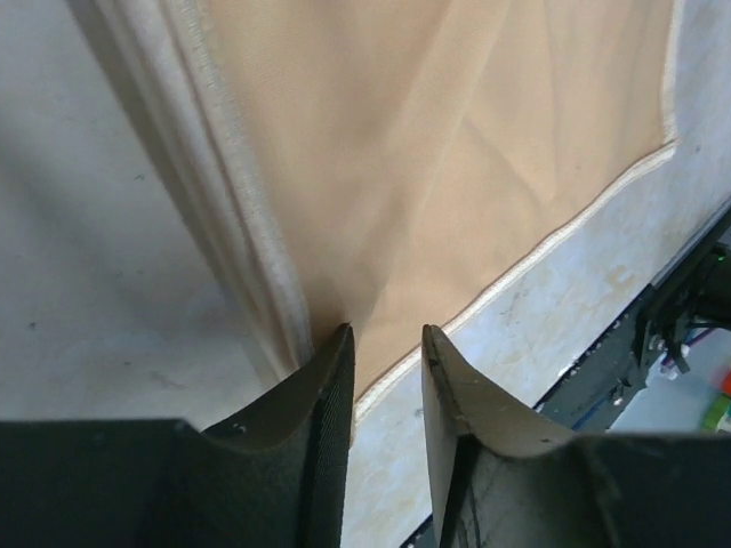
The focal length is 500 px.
The image puts the spot at (390, 111) at a depth of 13.9 centimetres.
The image puts the spot at (323, 405) at a depth of 8.8 centimetres.
The image puts the spot at (721, 362) at a depth of 65.0 centimetres.
